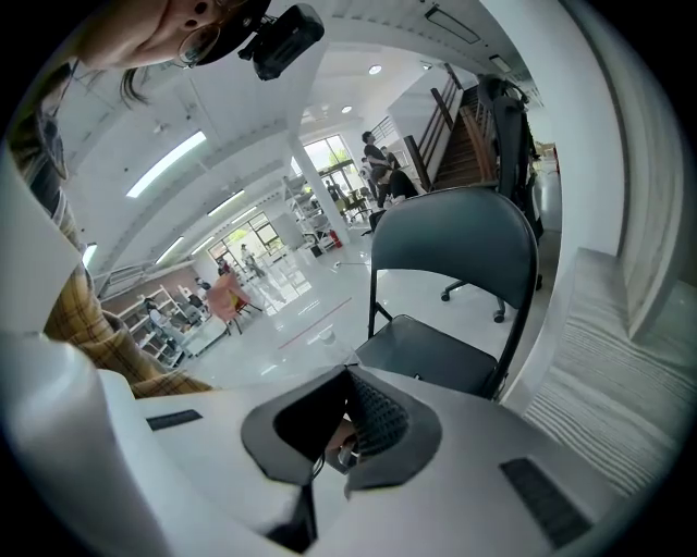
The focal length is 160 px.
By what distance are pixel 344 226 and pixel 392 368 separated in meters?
3.25

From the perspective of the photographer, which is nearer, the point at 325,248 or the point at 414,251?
the point at 414,251

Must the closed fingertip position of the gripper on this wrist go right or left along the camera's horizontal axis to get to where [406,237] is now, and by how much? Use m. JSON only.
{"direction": "right", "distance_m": 0.150}

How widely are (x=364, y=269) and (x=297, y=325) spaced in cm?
105.7

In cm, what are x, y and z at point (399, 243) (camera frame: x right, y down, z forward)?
(13.1, -10.4, 41.2)

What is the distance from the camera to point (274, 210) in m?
4.06

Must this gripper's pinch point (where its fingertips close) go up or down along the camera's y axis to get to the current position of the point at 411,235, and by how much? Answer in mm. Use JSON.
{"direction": "up", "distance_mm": 167}

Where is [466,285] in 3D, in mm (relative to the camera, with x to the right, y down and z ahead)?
(851, 20, 1039)

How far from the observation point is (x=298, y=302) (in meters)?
2.17

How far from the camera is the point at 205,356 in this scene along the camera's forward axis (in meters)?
2.24

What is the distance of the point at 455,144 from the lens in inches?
105.94

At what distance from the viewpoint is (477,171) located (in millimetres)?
2233

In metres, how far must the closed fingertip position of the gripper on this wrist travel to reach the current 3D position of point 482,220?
0.30

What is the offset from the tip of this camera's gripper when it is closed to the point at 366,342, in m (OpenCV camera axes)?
(0.071, 0.164, 0.471)

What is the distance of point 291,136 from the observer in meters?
2.56

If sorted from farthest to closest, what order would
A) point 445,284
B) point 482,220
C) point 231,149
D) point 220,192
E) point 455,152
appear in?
point 220,192
point 455,152
point 231,149
point 445,284
point 482,220

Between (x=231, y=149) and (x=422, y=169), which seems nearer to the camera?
(x=231, y=149)

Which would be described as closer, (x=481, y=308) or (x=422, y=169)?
(x=481, y=308)

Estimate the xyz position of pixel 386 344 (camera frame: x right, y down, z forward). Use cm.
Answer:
(12.6, 20.9, 53.0)

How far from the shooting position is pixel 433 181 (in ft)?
10.54

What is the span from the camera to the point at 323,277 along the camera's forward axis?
246.0cm

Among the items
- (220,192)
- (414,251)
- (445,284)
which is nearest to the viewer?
(414,251)

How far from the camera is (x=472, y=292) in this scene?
96.8 centimetres

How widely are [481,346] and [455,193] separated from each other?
0.80 m

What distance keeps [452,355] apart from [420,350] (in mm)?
92

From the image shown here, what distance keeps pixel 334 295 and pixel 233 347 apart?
5.619 ft

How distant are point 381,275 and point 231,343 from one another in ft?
8.07
